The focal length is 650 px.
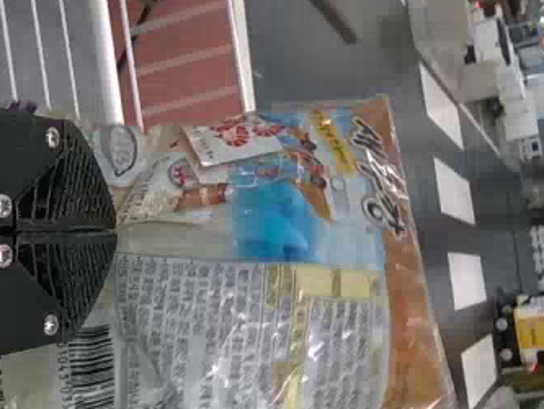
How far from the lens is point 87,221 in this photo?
16.1cm

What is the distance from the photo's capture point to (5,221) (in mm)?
132

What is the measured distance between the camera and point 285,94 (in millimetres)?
3455

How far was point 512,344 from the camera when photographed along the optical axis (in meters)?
6.94

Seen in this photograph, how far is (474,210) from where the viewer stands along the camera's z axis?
689.1 centimetres

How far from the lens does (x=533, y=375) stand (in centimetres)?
663.6

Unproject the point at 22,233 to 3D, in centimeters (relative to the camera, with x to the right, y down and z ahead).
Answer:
(-5.2, 0.6, 13.9)

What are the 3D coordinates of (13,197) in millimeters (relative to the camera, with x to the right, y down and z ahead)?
(-53, -1, 137)

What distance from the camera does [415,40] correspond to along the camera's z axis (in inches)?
236.28

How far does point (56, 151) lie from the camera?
0.491ft

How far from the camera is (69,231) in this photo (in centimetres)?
15.4
